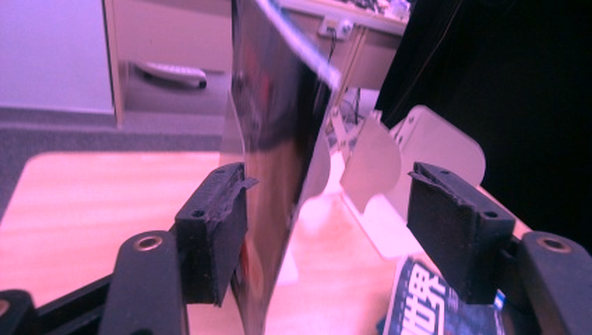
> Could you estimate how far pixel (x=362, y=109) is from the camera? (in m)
2.19 metres
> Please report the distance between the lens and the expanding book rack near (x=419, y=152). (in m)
0.47 metres
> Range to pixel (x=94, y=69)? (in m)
1.30 metres
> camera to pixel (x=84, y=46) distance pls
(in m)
1.24 metres
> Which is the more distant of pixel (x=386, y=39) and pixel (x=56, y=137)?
pixel (x=386, y=39)
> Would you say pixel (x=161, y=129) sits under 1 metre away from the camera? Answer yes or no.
no
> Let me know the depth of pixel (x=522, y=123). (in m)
1.22 metres
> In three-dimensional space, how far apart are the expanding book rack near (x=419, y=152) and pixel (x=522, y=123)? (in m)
1.05 metres
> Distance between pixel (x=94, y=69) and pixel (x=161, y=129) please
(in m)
0.39 metres
